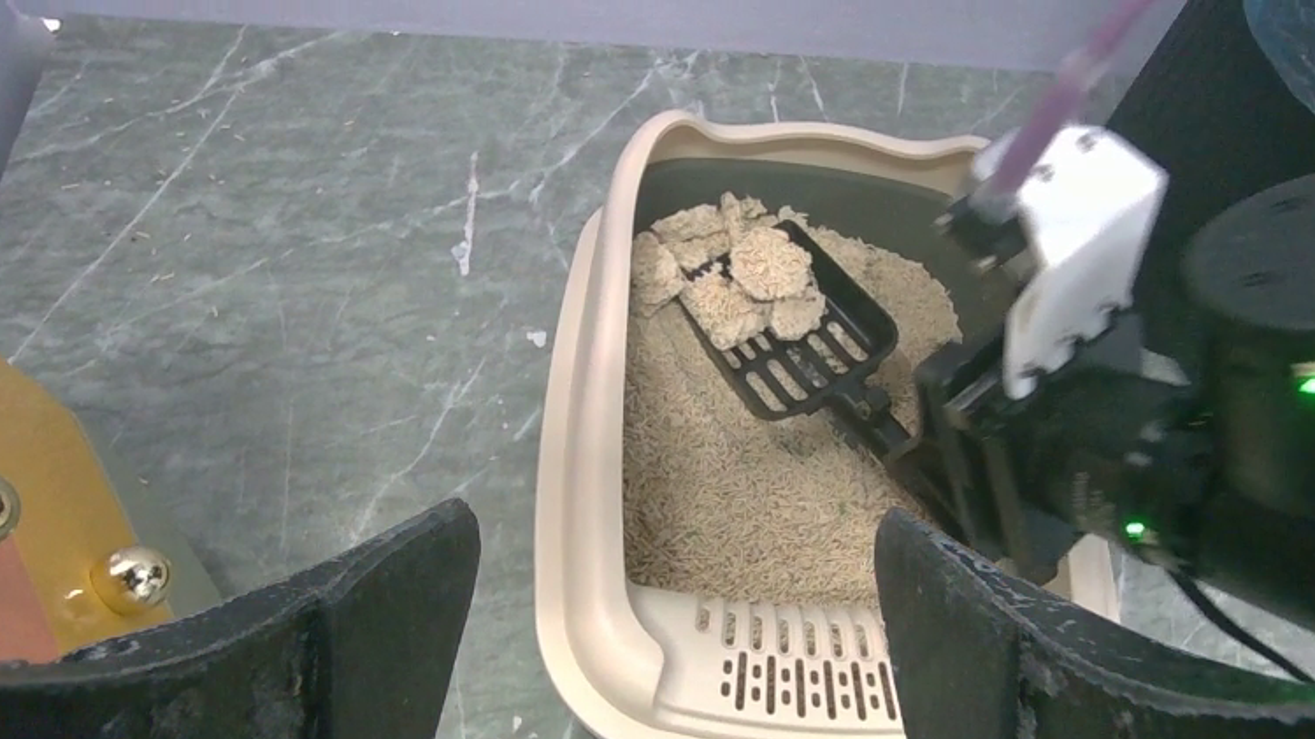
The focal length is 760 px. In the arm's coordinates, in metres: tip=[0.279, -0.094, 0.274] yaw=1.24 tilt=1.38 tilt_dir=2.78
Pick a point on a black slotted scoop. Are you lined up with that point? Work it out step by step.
Black slotted scoop: pixel (787, 376)
Spot straight below the gripper: (619, 675)
Error right in the image ≈ 0.093 m
Error up in the image ≈ 0.191 m
Image right, in the arm's axes = (cos(yaw), sin(yaw)) = (cos(1.24), sin(1.24)) = (0.325, 0.946)
Image up, in the arm's axes = (-sin(yaw), cos(yaw)) = (-0.946, 0.325)
Move = error right × image right + error up × image up = 0.093 × (0.325, 0.946) + 0.191 × (-0.946, 0.325) = (-0.150, 0.150) m
Target = tip + move = (0.279, -0.094) + (-0.150, 0.150) = (0.129, 0.056) m
Distance to move = √((-0.150)² + 0.150²) = 0.212 m
Lined up (within 0.02 m)? 0.212 ≥ 0.02, so no
